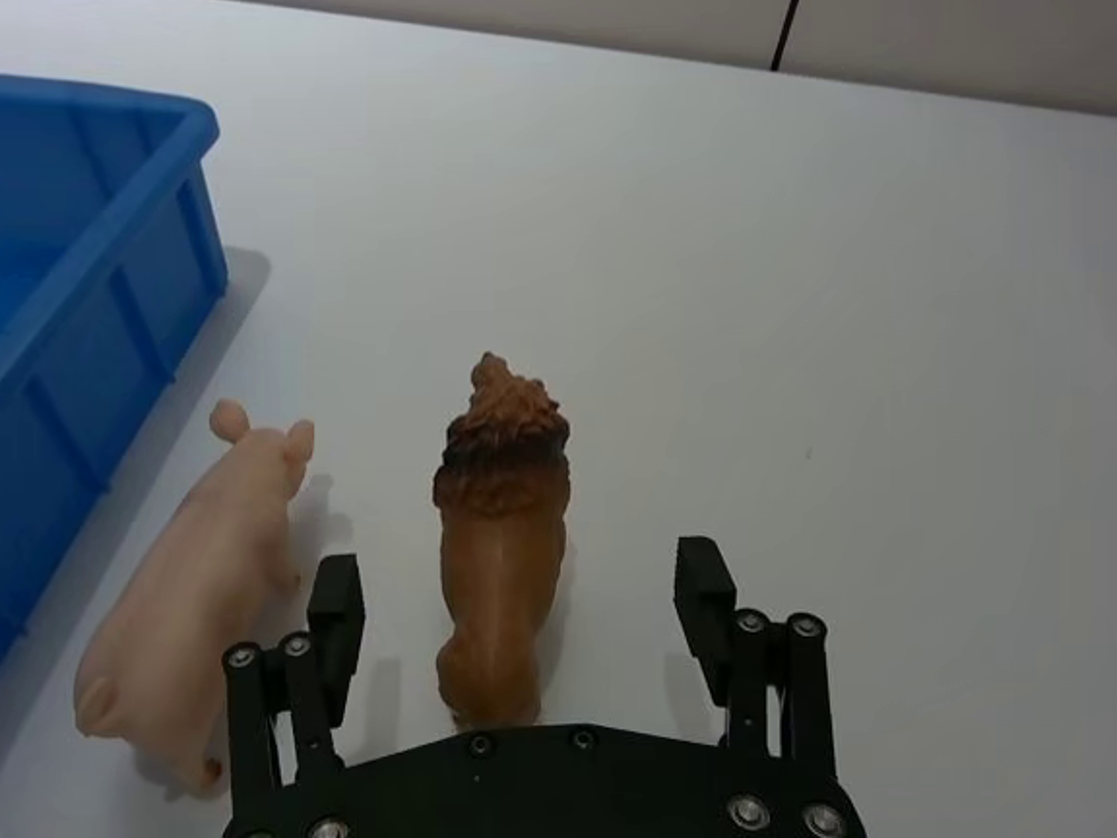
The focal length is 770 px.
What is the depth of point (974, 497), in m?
0.252
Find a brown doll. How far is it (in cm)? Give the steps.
Location: (503, 478)
Edge pixels: (443, 540), (565, 540)
Span in pixels = 565 - 443 = 122 px
True span ≈ 3.0 cm
Distance from the camera = focal length × true span / span in pixels = 770 × 3.0 / 122 = 18.9 cm
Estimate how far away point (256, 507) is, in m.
0.189
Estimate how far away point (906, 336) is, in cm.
30.1
